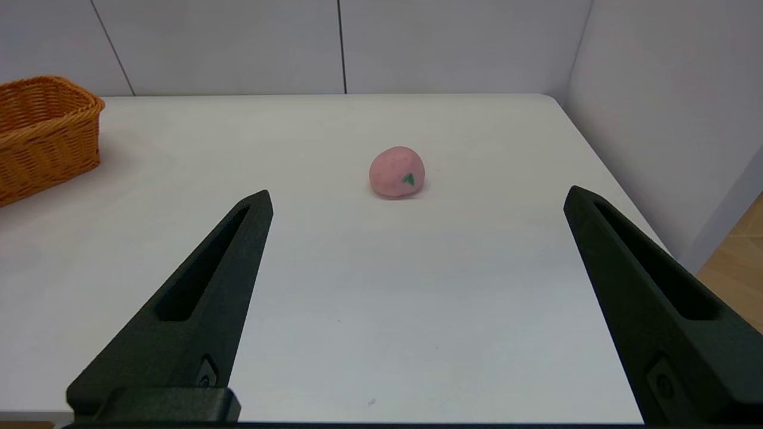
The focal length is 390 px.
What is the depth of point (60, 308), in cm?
31.9
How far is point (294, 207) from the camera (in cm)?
42.1
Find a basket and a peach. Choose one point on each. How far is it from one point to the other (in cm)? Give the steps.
Basket: pixel (42, 137), depth ≈ 42.5 cm
Peach: pixel (397, 171), depth ≈ 40.9 cm
Offset across the image ≈ 39.7 cm
Depth offset = 42.5 - 40.9 = 1.6 cm
Total distance = sqrt(offset across the image^2 + depth offset^2) = sqrt(39.7^2 + 1.6^2) = 39.7 cm
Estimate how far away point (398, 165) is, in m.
0.410
